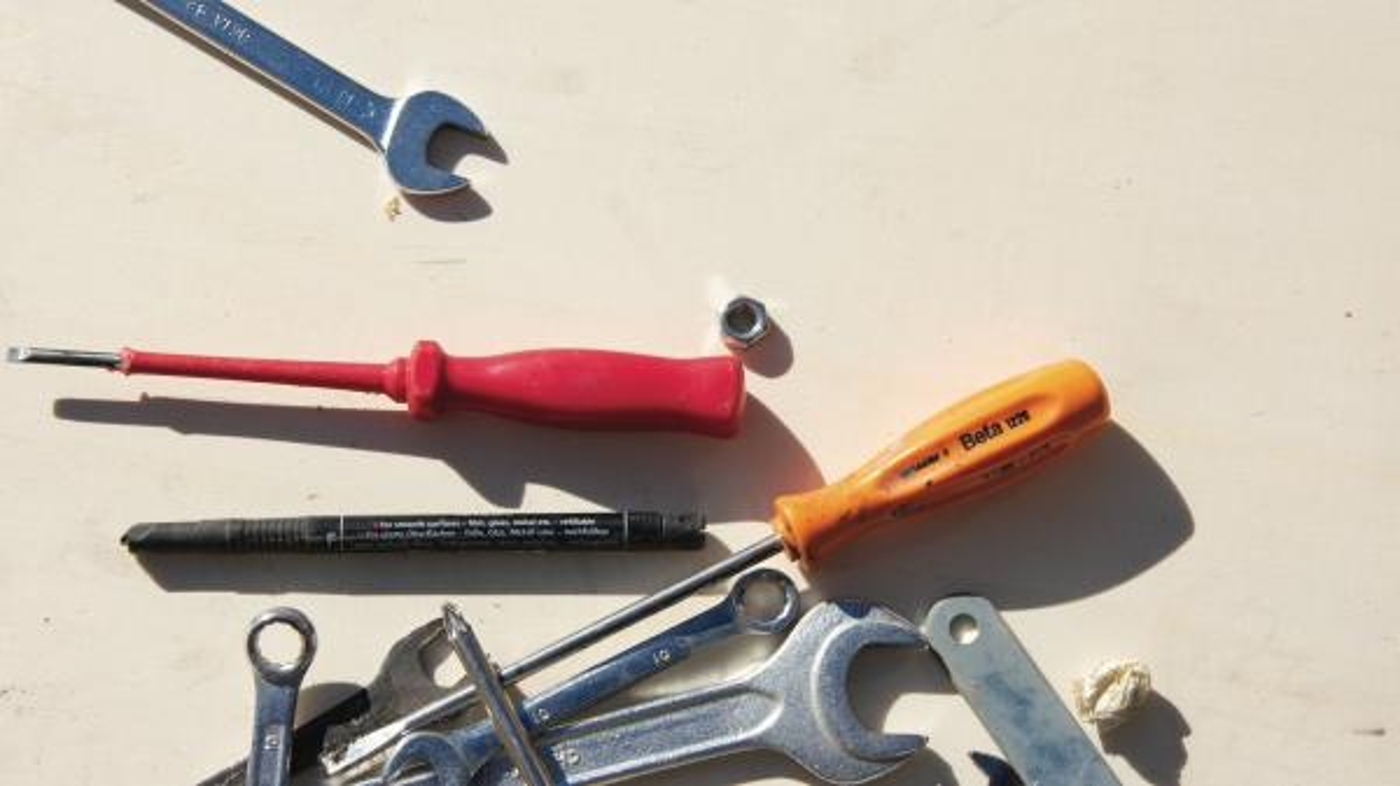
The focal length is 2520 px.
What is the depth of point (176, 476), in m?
0.626
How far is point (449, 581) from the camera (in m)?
0.622
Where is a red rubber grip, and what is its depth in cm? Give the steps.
Location: (512, 383)
Endpoints: (124, 360), (740, 397)
Apparent span = sqrt((740 - 124)^2 + (397 - 360)^2) = 617 px
Physical span ≈ 15.0 cm
Distance from the camera = focal length * physical span / apparent span = 2520 * 15.0 / 617 = 61.3 cm
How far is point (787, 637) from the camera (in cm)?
61.6
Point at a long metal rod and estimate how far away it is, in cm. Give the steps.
Location: (551, 651)
Endpoints: (323, 763), (780, 539)
Apparent span = sqrt((780 - 323)^2 + (763 - 539)^2) = 509 px
Physical span ≈ 12.3 cm
Distance from the camera = focal length * physical span / apparent span = 2520 * 12.3 / 509 = 60.9 cm
